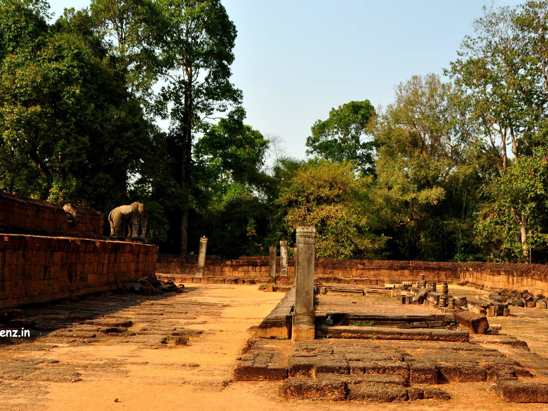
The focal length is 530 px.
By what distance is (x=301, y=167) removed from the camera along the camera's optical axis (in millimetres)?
34922

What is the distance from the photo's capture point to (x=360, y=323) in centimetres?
830

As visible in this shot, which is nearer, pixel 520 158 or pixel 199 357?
pixel 199 357

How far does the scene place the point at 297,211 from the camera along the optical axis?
28472 mm

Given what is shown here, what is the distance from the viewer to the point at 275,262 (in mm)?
22348

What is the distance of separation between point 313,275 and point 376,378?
264 cm

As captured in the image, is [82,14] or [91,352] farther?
[82,14]

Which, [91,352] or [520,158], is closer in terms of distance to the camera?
[91,352]

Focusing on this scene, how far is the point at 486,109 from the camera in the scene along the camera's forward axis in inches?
1032

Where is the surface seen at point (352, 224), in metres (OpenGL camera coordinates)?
(4.06, -0.97, -27.03)

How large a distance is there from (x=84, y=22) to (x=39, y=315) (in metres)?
21.0

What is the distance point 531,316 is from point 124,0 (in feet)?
77.9

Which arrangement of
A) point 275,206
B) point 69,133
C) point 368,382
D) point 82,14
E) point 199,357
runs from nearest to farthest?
point 368,382
point 199,357
point 69,133
point 82,14
point 275,206

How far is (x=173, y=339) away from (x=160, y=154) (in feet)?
69.3

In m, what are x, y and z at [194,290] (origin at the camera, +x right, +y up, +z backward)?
(-2.78, -2.99, -18.77)

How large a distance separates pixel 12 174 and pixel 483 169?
2375 cm

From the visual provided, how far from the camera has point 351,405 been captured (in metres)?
4.83

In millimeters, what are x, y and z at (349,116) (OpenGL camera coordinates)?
(5744, 6763, -39750)

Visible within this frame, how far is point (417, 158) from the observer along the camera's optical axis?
29.8 metres

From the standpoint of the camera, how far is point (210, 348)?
24.7ft

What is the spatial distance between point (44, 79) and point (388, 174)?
1813cm

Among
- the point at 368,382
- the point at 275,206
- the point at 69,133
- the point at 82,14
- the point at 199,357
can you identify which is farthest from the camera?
the point at 275,206

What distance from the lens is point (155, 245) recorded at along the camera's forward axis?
20.5 m
